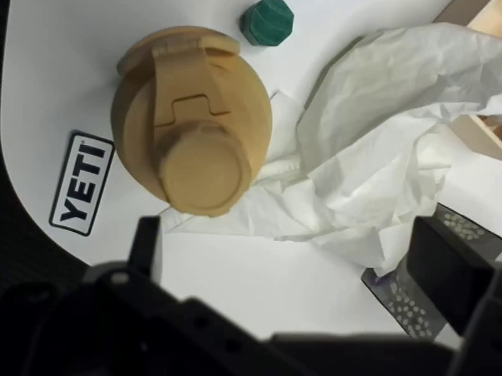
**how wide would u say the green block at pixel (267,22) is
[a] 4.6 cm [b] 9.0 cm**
[a] 4.6 cm

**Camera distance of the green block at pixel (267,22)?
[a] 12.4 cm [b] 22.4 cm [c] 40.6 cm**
[c] 40.6 cm

